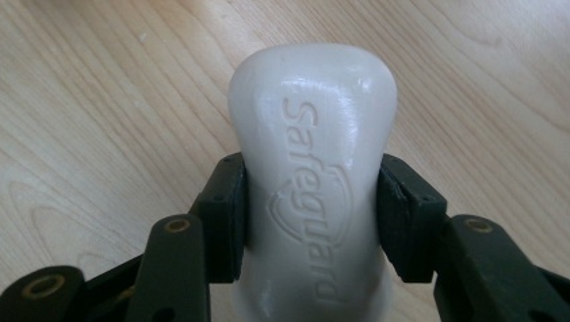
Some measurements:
So how far away from us is the spot at column 364, row 305 in this picture?
Answer: 74mm
So how far away from us is the spot at column 178, row 179 in this picture?
Answer: 138mm
So how far away from us is the spot at column 431, row 56 in this picture?
Answer: 149mm
So how far away from us is the spot at column 142, row 134 in this picture?
Answer: 137mm
